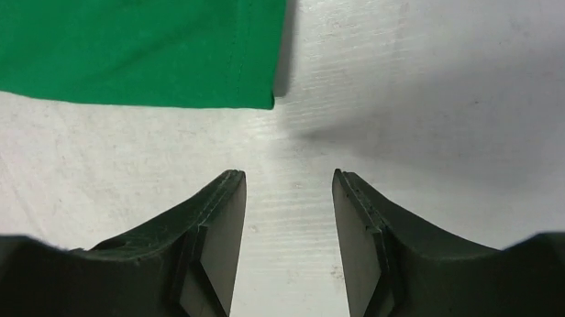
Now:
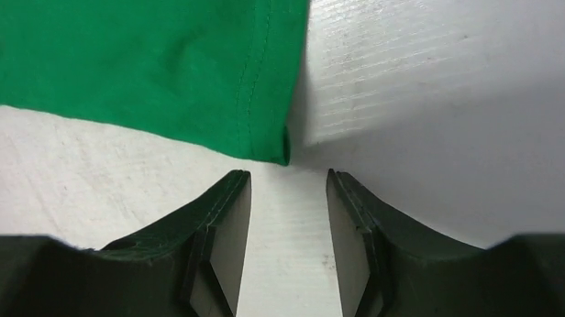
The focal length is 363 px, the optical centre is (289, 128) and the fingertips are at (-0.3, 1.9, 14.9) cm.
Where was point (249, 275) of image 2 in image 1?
[249, 273]
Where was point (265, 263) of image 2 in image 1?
[266, 260]
